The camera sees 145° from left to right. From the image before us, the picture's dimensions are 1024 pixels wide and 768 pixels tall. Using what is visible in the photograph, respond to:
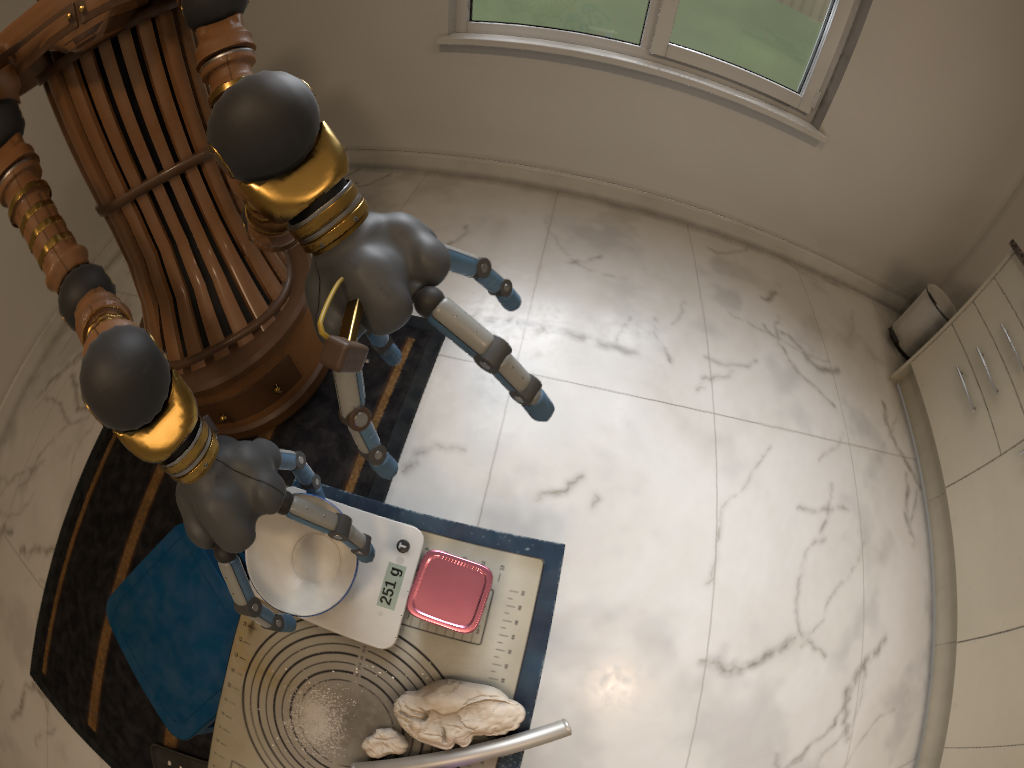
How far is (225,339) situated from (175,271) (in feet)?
0.742

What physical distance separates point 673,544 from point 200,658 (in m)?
1.067

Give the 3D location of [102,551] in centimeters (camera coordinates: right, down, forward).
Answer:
(-125.3, 51.3, 70.3)

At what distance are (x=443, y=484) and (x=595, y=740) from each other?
2.411ft

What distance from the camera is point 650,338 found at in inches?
50.00

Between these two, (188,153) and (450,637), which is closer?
(450,637)

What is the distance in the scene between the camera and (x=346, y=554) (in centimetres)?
44.5

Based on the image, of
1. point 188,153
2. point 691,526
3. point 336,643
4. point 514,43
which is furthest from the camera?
point 514,43

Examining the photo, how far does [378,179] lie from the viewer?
5.533 ft

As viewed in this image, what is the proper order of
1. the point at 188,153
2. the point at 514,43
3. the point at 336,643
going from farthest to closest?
the point at 514,43 > the point at 188,153 > the point at 336,643

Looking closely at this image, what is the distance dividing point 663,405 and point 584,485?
0.357 metres

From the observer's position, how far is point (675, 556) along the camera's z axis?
35.54 inches

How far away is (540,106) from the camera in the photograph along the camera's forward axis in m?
1.384

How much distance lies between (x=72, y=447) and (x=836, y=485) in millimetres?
2725

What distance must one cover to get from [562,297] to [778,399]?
835 mm

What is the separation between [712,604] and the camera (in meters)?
0.834

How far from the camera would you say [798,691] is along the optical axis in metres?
0.681

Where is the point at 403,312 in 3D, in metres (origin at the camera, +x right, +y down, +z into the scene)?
(-0.075, -0.049, 0.269)

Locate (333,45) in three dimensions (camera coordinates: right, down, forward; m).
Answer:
(-0.778, -1.476, 1.207)

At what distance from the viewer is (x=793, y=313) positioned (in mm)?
1432

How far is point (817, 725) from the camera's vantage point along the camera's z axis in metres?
0.611

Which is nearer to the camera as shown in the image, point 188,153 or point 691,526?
point 188,153

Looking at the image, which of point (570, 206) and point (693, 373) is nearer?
point (693, 373)
